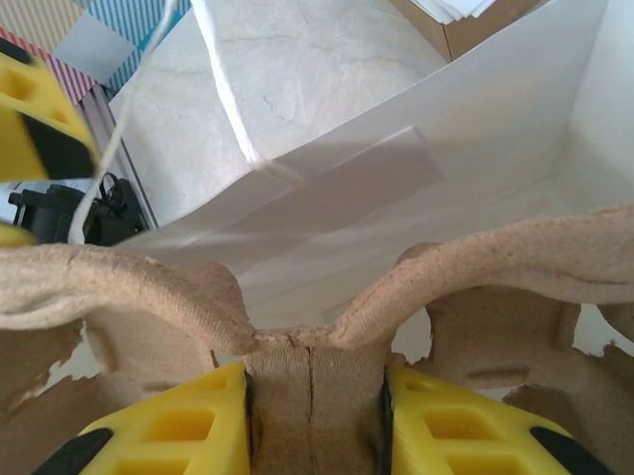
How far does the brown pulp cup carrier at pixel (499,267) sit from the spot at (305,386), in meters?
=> Around 0.040 m.
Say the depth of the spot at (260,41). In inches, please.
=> Around 19.3 in.
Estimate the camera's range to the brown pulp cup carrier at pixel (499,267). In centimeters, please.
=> Around 6.7 cm.
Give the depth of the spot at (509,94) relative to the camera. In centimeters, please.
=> Around 20.2 cm.
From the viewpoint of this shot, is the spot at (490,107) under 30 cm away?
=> Yes.
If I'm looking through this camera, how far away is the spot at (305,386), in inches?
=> Around 2.8 in.
